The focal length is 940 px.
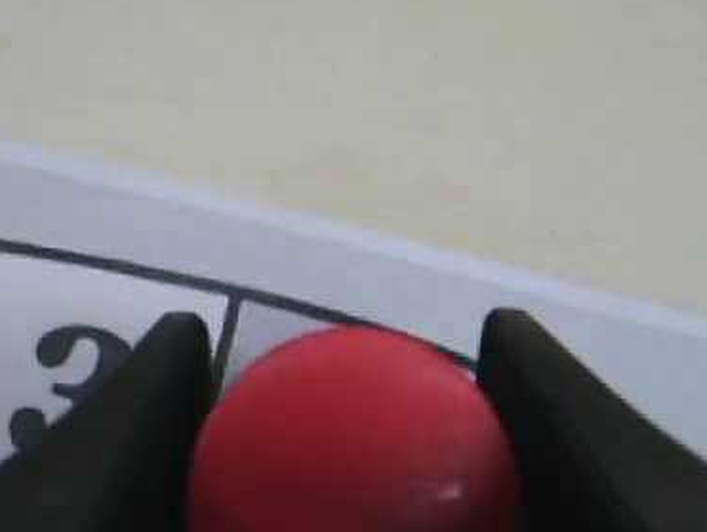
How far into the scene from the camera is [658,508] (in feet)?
0.249

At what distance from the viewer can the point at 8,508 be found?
2.90 inches

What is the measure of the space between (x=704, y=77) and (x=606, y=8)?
2.4 centimetres

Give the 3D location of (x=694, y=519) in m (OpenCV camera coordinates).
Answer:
(0.025, 0.019, 0.074)

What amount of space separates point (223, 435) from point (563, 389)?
3.4cm

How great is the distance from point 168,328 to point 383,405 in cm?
2.9

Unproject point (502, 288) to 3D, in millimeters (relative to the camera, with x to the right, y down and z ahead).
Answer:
(27, 4, 176)

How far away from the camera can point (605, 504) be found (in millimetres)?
77

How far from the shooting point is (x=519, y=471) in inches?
3.94

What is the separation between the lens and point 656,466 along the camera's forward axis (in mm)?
83

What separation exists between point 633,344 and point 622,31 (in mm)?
65

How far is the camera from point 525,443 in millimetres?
100

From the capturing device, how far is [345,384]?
0.098 metres

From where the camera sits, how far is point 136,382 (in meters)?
0.097

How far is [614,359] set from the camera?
0.584 feet

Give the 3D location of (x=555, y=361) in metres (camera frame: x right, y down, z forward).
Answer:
(0.022, 0.010, 0.104)
